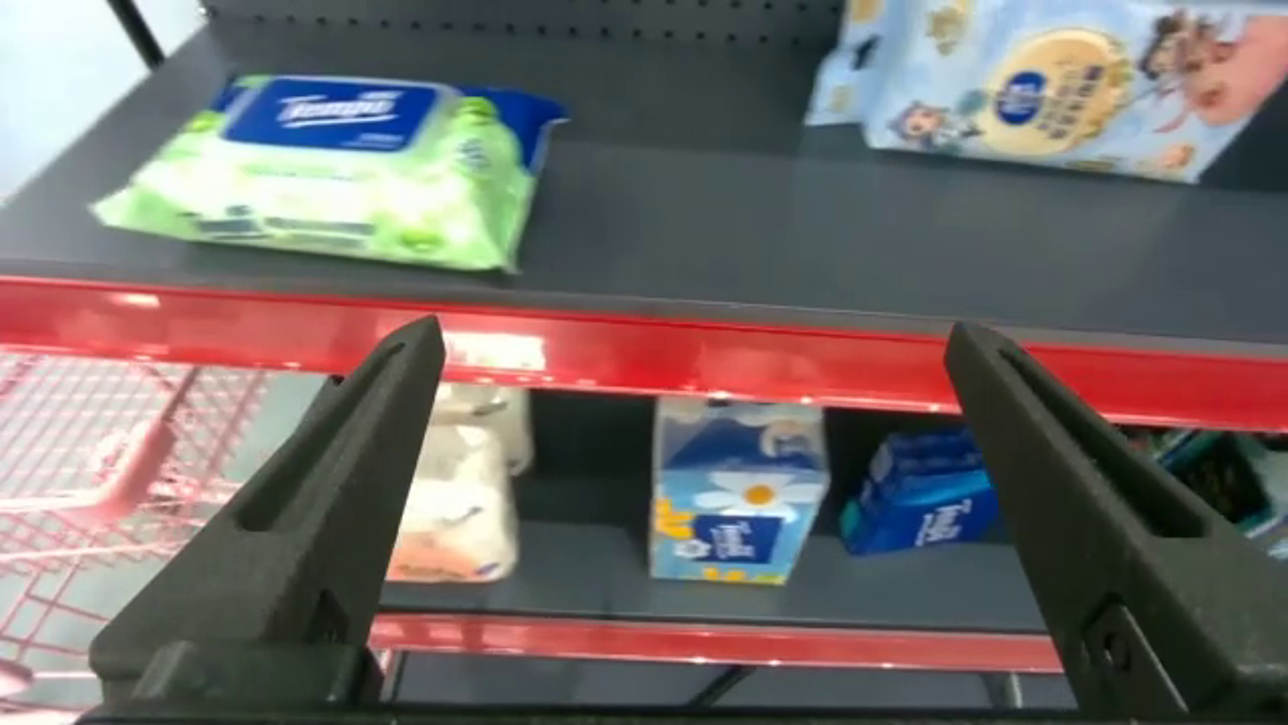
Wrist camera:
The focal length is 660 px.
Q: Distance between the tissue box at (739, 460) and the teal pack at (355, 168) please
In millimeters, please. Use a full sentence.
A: The distance of the tissue box at (739, 460) from the teal pack at (355, 168) is about 341 millimeters.
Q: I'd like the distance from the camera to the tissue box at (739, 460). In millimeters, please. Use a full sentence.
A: The distance from the camera to the tissue box at (739, 460) comes out to 514 millimeters.
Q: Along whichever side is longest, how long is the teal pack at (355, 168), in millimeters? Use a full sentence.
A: At full length, the teal pack at (355, 168) measures close to 176 millimeters.
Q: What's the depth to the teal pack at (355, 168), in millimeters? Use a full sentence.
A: In camera coordinates, the teal pack at (355, 168) has a depth of 299 millimeters.
